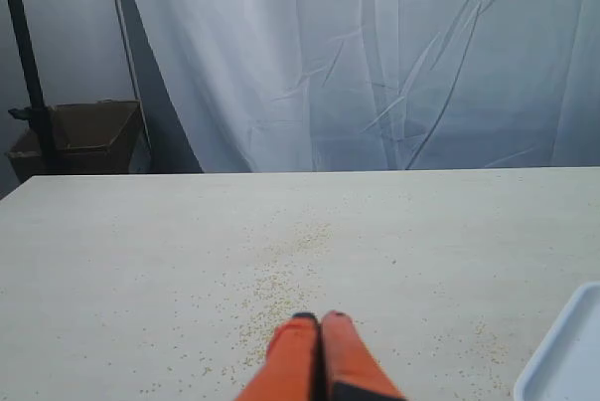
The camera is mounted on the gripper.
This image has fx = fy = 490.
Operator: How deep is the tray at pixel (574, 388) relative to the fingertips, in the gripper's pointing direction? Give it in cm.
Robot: 19.0 cm
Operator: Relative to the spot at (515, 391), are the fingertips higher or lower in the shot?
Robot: higher
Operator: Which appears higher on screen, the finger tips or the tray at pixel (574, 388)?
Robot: the finger tips
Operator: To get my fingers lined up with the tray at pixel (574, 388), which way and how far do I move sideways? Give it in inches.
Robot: 7.3 in to the right
